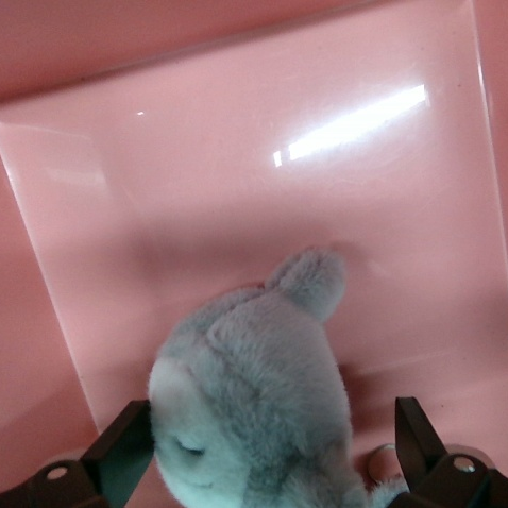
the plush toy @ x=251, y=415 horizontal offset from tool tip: 0.005 metres to the left
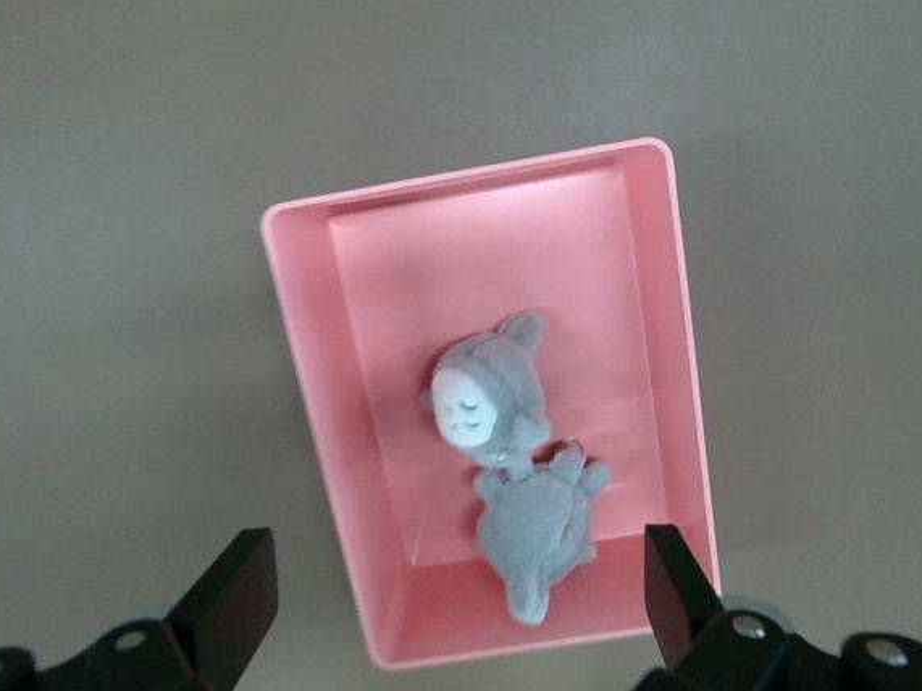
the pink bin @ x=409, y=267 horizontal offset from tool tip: 0.055 metres to the left
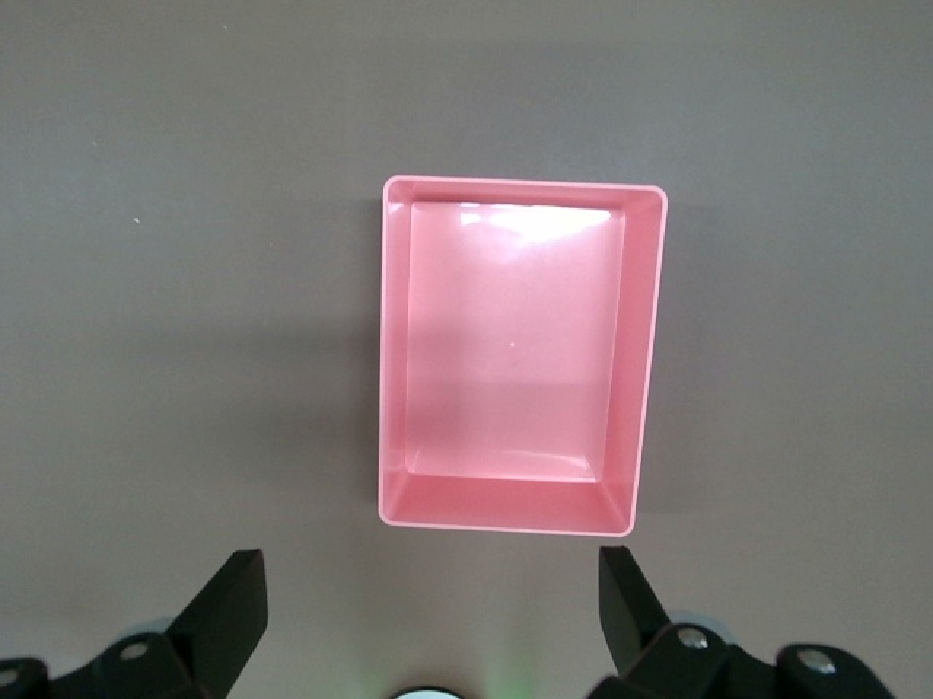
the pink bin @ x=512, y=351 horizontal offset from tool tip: 0.060 metres to the right
